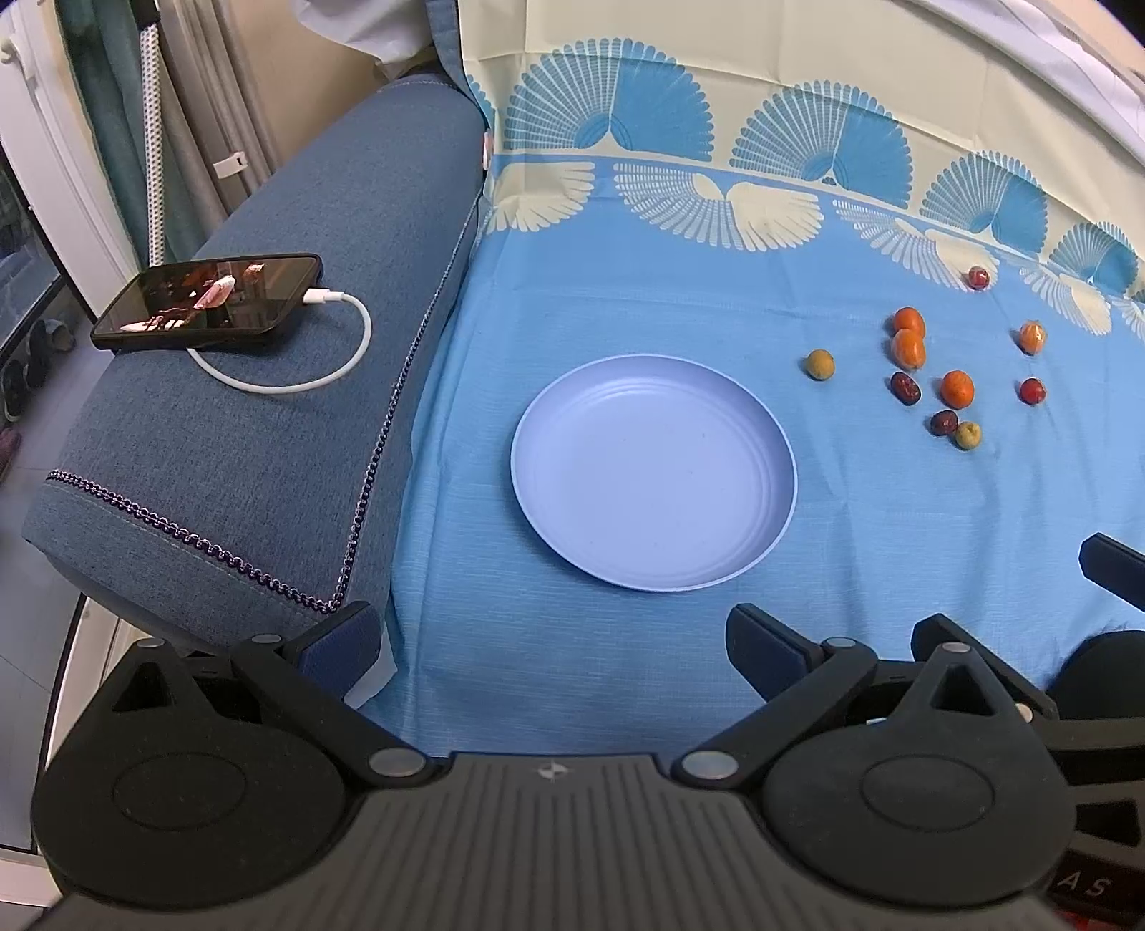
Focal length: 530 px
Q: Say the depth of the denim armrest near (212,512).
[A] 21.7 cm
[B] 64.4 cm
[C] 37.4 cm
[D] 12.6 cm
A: [A] 21.7 cm
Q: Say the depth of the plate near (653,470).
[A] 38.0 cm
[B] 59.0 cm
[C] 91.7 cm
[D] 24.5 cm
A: [A] 38.0 cm
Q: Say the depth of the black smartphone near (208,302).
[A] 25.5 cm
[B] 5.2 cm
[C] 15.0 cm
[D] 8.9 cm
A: [A] 25.5 cm
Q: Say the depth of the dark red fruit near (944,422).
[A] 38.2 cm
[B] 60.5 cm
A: [A] 38.2 cm
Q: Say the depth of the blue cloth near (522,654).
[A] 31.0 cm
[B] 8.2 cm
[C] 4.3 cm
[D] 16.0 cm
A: [A] 31.0 cm
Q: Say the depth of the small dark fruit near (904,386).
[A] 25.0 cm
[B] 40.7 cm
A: [B] 40.7 cm
